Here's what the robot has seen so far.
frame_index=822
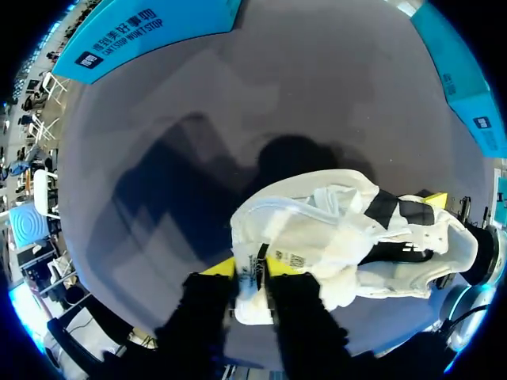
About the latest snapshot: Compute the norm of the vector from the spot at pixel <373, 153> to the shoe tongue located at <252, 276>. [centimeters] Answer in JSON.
{"result_cm": 17.7}
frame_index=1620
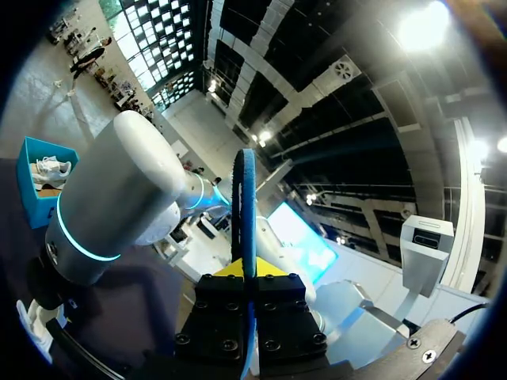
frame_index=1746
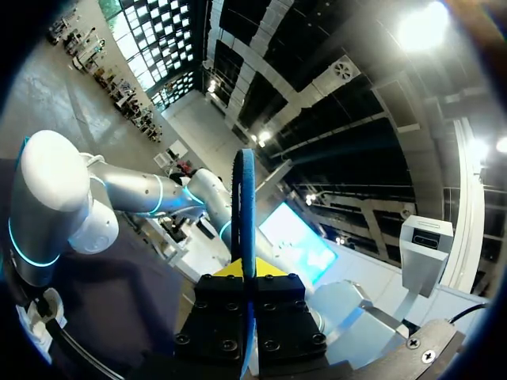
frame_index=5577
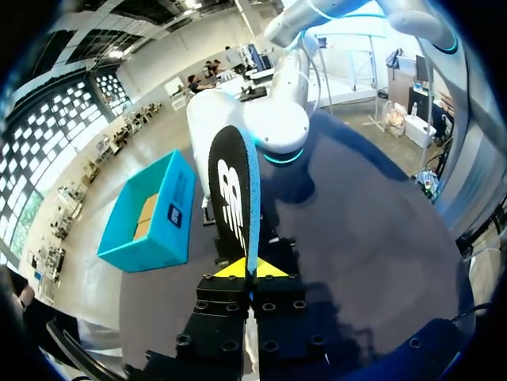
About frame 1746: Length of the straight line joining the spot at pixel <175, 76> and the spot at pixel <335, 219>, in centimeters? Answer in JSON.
{"result_cm": 1005.2}
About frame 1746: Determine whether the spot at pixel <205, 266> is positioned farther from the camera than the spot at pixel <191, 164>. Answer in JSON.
{"result": false}
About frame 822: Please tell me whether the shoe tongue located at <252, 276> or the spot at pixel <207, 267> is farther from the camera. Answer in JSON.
{"result": "spot at pixel <207, 267>"}
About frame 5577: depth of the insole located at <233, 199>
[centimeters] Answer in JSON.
{"result_cm": 12.1}
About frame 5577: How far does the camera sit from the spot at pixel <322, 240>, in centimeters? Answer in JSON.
{"result_cm": 31.6}
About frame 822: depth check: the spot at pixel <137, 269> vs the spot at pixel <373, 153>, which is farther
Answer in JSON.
{"result": "spot at pixel <137, 269>"}
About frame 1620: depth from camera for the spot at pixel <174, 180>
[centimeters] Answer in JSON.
{"result_cm": 11.6}
